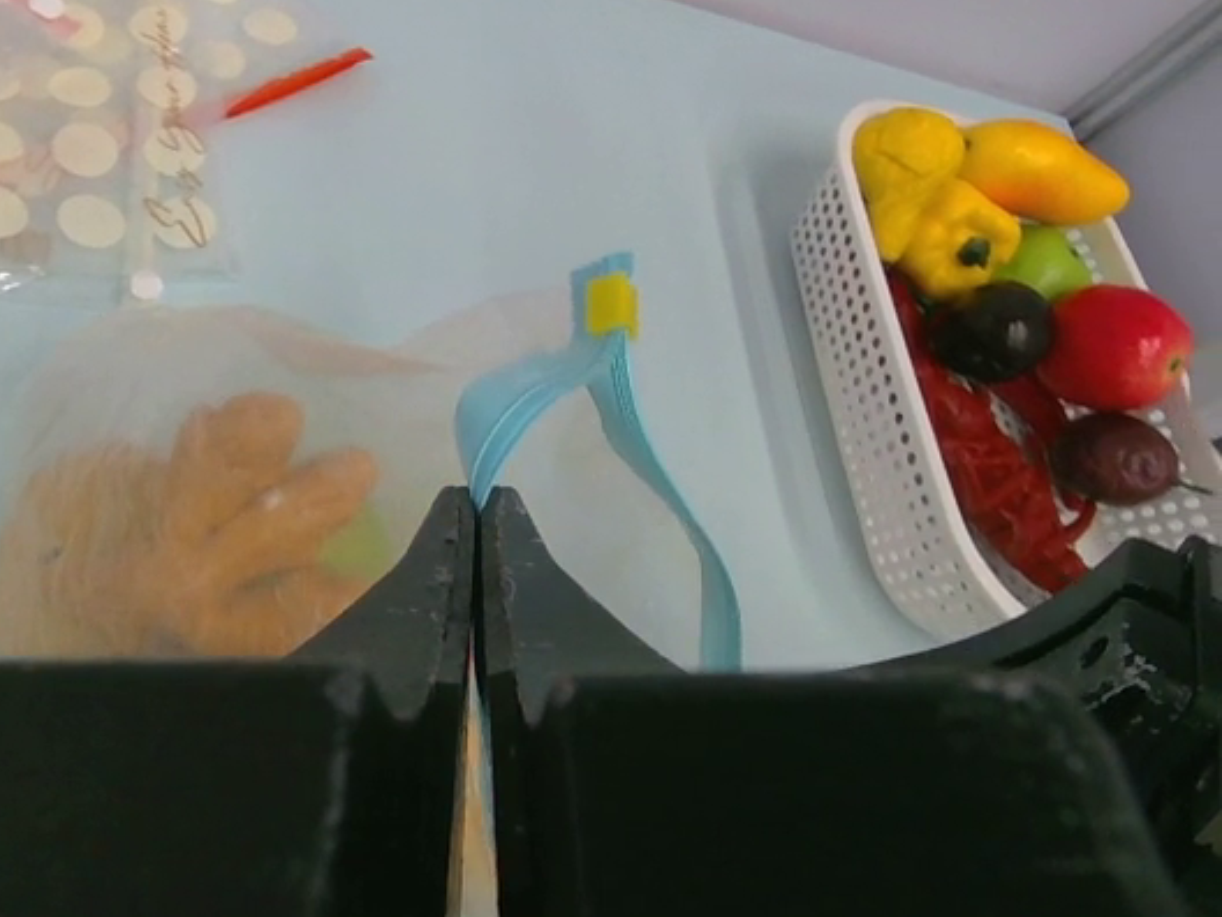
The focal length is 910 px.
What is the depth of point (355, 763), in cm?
3.6
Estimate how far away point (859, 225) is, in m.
0.51
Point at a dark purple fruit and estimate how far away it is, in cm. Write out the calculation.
Pixel: (1107, 455)
Opposite edges: (1115, 413), (1115, 503)
Apparent size = 503 - 413 = 90 px
Real size: about 5.5 cm
Depth = focal length * real size / apparent size = 910 * 5.5 / 90 = 55.6 cm
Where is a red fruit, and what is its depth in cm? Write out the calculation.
Pixel: (1121, 348)
Opposite edges: (1100, 409), (1135, 289)
Apparent size = sqrt((1135 - 1100)^2 + (409 - 289)^2) = 125 px
Real size: about 7.6 cm
Depth = focal length * real size / apparent size = 910 * 7.6 / 125 = 55.3 cm
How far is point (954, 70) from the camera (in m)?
0.81
